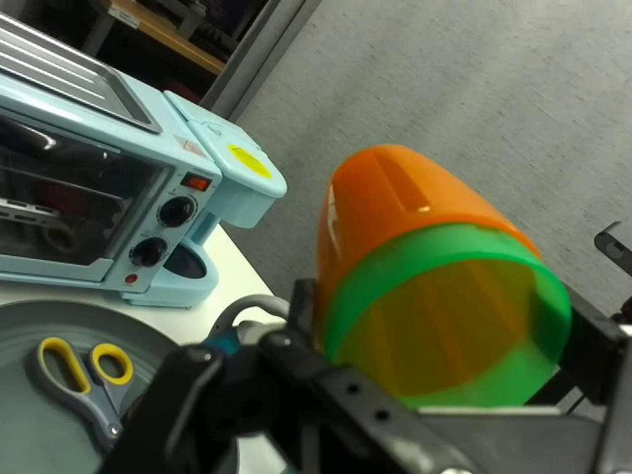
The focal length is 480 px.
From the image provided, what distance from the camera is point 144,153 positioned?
423 millimetres

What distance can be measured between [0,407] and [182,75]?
231.6 centimetres

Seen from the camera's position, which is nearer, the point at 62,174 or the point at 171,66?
the point at 62,174

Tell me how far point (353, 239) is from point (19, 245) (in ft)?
1.37

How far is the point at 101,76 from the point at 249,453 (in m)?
0.40

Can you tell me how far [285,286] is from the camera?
4.053 feet

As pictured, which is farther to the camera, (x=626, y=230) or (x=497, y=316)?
(x=626, y=230)

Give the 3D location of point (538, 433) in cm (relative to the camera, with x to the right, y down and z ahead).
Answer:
(4.2, 3.7, 8.9)

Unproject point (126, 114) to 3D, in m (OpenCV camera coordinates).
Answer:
(-0.168, -0.109, 0.436)

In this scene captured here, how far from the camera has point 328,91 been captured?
119.6cm

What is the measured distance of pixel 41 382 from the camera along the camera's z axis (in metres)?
0.39

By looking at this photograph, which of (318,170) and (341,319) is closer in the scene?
(341,319)

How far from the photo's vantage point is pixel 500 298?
6.50 inches

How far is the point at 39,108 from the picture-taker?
1.151 feet

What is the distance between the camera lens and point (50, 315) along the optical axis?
443 mm

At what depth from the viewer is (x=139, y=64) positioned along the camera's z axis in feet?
7.70

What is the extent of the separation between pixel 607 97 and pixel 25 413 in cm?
96.8
